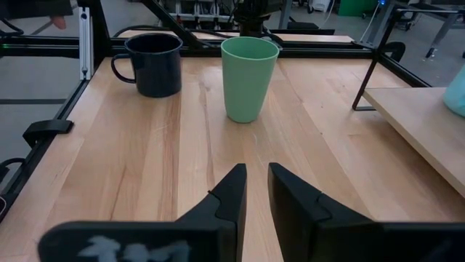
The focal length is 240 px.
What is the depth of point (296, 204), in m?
0.07
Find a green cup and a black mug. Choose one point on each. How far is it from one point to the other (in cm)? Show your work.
Green cup: at (241, 92), depth ≈ 35.4 cm
Black mug: at (155, 60), depth ≈ 39.1 cm
Gap in the image plane ≈ 15.4 cm
Depth gap = 39.1 − 35.4 = 3.7 cm
Total distance = √(gap in the image plane² + depth gap²) = √(15.4² + 3.7²) = 15.8 cm
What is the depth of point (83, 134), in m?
0.35
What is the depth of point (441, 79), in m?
2.52
